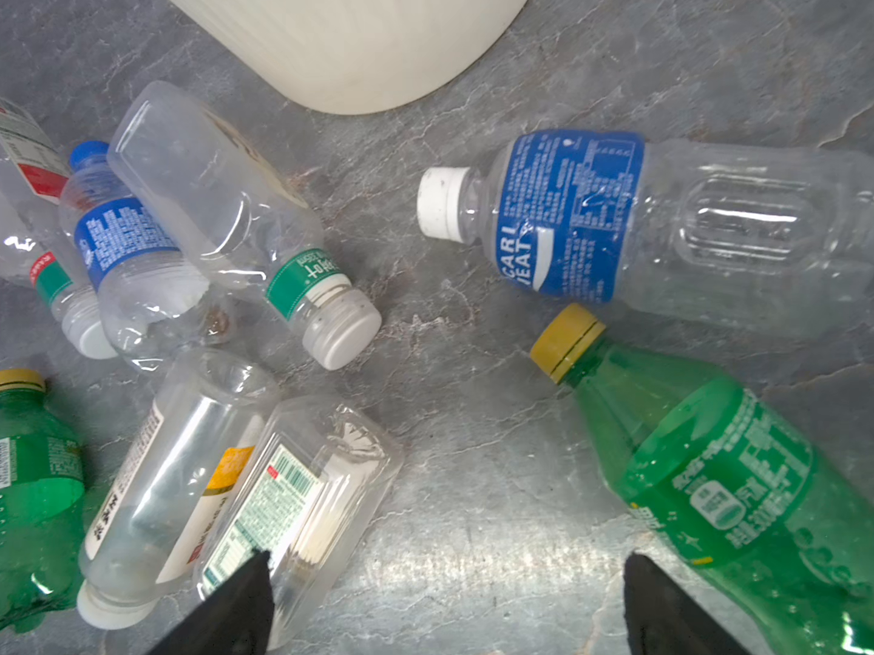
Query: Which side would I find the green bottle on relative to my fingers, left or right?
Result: Going by the photo, right.
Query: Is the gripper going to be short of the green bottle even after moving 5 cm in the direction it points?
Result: No.
